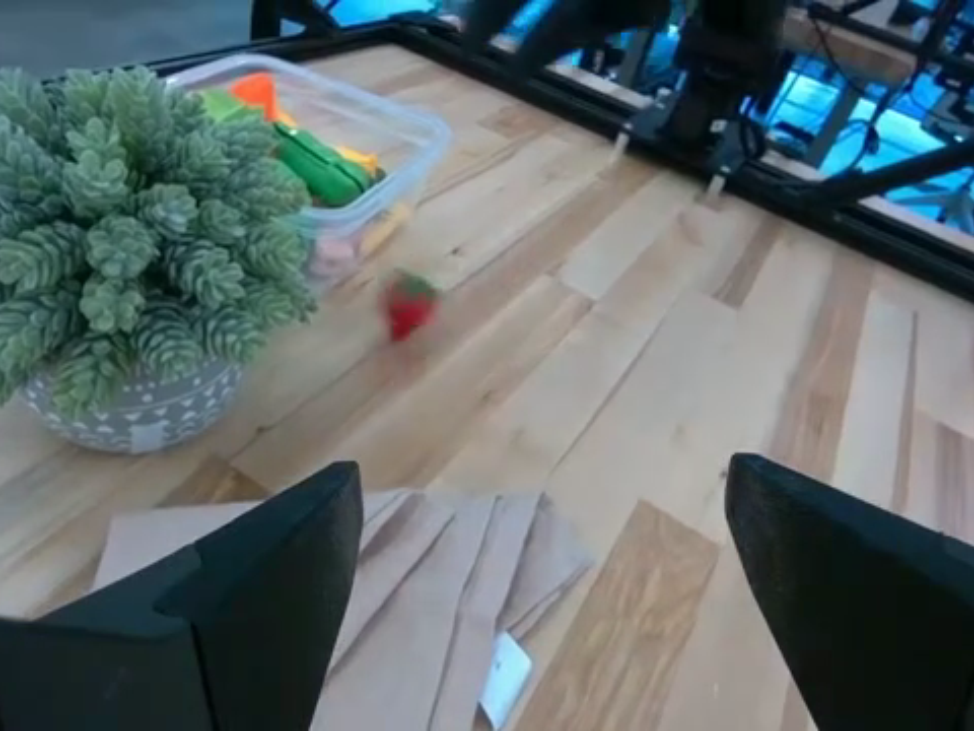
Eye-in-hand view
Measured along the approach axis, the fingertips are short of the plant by 10.5 centimeters.
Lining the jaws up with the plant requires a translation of 12.7 centimeters to the left and 2.2 centimeters up.
